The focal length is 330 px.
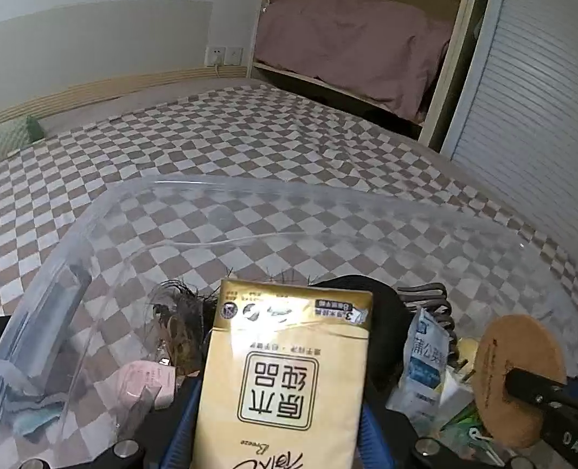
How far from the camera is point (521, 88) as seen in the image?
2.242 feet

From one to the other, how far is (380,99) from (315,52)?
0.316 m

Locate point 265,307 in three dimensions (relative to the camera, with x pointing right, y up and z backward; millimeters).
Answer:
(-7, -24, -105)

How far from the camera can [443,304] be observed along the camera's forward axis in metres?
0.288

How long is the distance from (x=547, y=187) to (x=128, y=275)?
39.26 inches

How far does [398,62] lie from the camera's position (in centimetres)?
89.1

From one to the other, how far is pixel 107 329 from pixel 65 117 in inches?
33.99

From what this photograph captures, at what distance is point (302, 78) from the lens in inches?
46.19

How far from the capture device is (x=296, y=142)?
83.8cm

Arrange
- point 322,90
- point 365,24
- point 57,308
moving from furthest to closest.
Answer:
point 322,90, point 365,24, point 57,308

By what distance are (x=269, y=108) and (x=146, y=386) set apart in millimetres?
984

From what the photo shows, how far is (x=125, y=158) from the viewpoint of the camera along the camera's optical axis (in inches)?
26.46

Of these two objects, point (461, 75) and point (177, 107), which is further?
point (177, 107)

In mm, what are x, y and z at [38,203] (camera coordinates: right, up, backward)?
(-482, 87, -517)

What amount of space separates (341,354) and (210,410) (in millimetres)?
45

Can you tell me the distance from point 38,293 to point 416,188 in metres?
0.769

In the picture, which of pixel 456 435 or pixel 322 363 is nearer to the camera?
pixel 322 363

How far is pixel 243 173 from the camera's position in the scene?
2.230 feet

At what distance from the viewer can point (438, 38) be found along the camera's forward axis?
30.68 inches

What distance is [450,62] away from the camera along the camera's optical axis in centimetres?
78.2

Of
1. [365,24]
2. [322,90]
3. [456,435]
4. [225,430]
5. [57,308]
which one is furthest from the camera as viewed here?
[322,90]

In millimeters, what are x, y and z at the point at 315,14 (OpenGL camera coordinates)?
(106, 815, -1026)

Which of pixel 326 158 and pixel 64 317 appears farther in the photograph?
pixel 326 158
